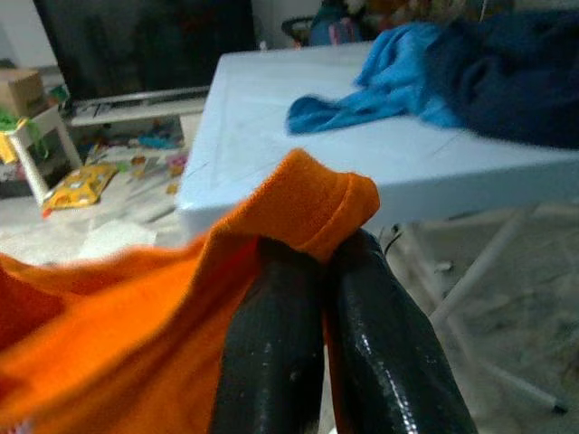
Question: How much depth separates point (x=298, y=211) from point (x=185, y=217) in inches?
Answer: 8.5 inches

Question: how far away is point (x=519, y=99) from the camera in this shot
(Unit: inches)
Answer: 12.0 inches

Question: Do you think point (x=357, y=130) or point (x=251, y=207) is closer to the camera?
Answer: point (x=251, y=207)

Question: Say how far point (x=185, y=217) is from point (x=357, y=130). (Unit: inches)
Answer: 7.8 inches

